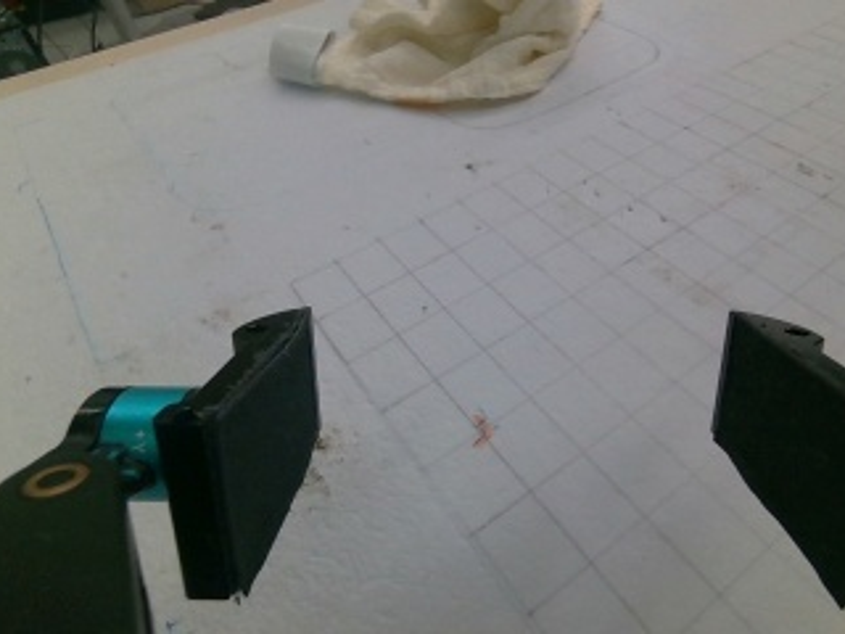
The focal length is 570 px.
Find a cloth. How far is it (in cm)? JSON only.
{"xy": [471, 46], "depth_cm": 31.3}
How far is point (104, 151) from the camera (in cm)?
29.5
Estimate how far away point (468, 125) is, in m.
0.293
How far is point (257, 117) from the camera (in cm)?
31.1
